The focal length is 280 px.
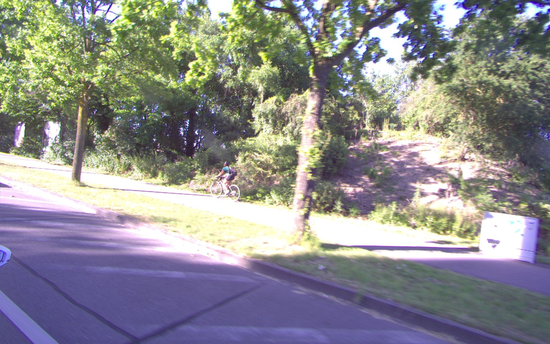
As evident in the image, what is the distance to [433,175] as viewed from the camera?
14144 mm

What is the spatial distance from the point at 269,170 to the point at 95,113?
20.0m

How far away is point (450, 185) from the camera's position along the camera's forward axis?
1294 cm

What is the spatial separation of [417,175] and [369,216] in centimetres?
486

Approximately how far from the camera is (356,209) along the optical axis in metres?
11.7

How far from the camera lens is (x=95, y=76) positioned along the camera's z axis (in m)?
8.67

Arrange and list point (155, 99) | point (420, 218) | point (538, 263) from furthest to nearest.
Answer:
point (155, 99) > point (420, 218) > point (538, 263)

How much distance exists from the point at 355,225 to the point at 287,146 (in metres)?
6.56

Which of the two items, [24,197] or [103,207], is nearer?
[103,207]

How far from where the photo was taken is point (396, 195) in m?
13.2

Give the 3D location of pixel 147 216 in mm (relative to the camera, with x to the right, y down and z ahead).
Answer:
(-3366, 913, 7381)

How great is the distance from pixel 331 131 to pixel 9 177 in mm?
15970

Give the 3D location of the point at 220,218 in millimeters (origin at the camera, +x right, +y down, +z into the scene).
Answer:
(-1638, 1109, 8314)

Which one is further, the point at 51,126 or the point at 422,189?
the point at 51,126

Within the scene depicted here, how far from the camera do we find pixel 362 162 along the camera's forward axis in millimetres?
15879

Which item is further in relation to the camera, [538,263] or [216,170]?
[216,170]

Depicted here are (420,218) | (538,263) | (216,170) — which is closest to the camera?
(538,263)

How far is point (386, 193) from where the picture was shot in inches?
529

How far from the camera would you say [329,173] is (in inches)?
605

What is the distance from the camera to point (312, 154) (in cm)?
584

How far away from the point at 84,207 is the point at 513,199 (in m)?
15.7

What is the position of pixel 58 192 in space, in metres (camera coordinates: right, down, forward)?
(-7.19, 0.41, 9.31)

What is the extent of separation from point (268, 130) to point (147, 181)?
8.38 metres
